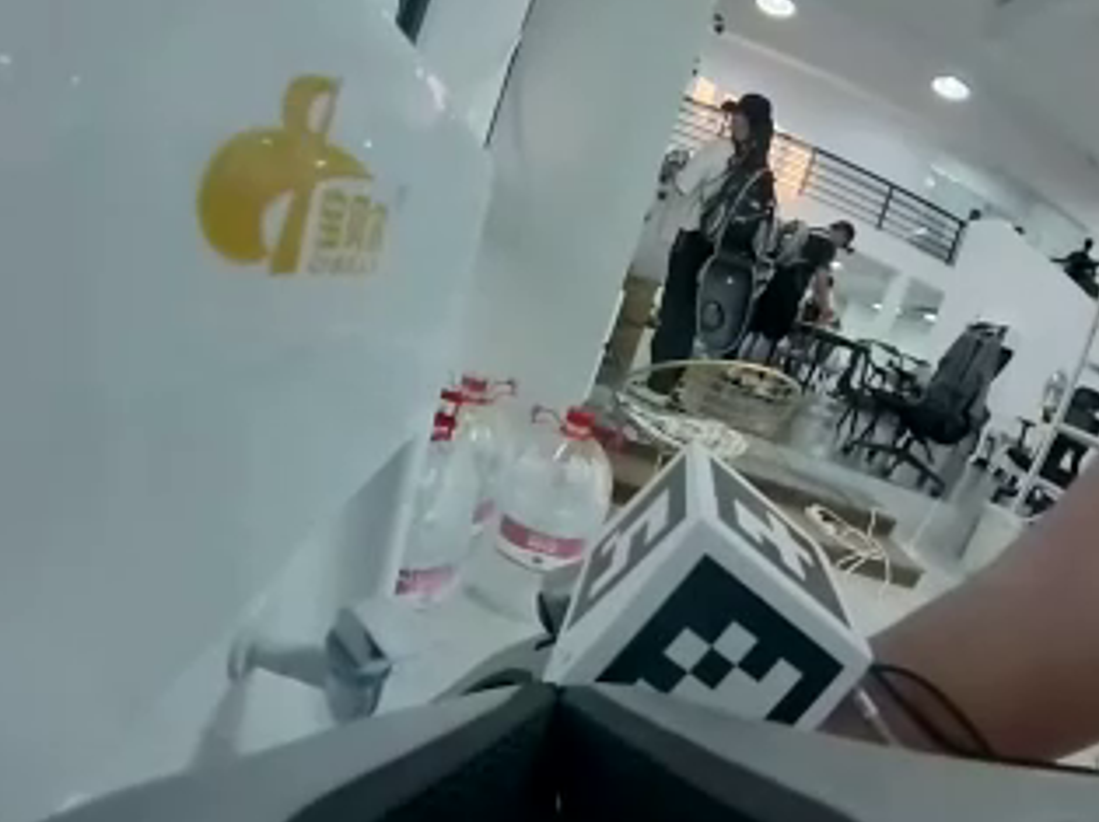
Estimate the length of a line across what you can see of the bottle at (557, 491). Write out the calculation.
Real size ~ 52.0 cm
Edge pixels: (500, 605), (591, 424)
Size in pixels = sqrt((591 - 500)**2 + (605 - 424)**2) = 203 px
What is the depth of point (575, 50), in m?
1.14
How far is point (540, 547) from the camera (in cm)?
123.4
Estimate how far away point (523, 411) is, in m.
1.29
